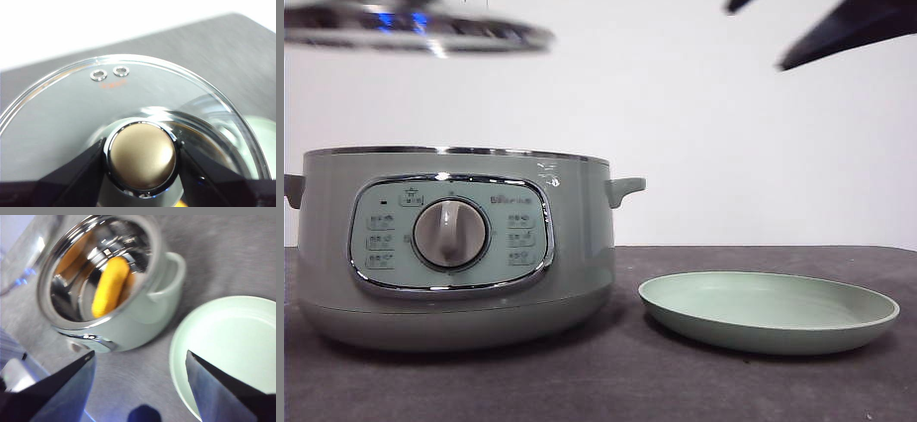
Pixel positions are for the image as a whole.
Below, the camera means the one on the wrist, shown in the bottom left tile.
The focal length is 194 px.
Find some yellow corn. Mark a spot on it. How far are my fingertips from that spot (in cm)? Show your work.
Where the fingertips would meet: at (141, 355), depth ≈ 13.4 cm
Yellow corn: at (110, 285), depth ≈ 35.2 cm
Forward = object depth - fingertip depth = 35.2 - 13.4 = 21.8 cm
Right of the fingertips ≈ -5.7 cm
Down from the fingertips ≈ -8.4 cm
Total distance = sqrt(forward^2 + right^2 + down^2) = sqrt(21.8^2 + (-5.7)^2 + (-8.4)^2) = 24.0 cm
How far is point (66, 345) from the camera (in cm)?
45.2
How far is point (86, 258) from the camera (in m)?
0.384
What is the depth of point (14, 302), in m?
0.615
